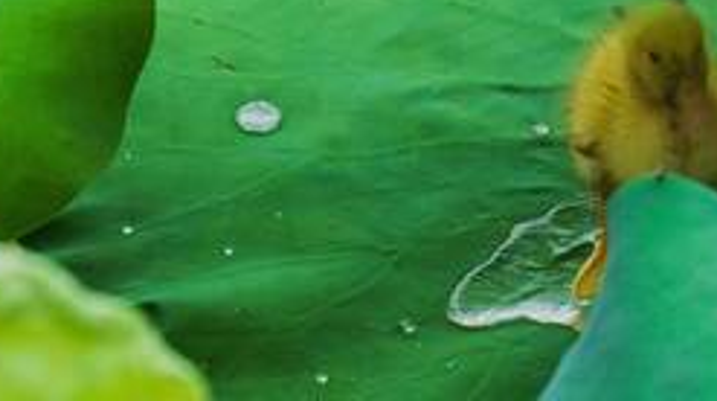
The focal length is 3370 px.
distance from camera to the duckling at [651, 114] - 1.50 metres
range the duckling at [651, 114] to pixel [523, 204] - 0.10 metres
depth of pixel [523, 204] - 1.58 metres
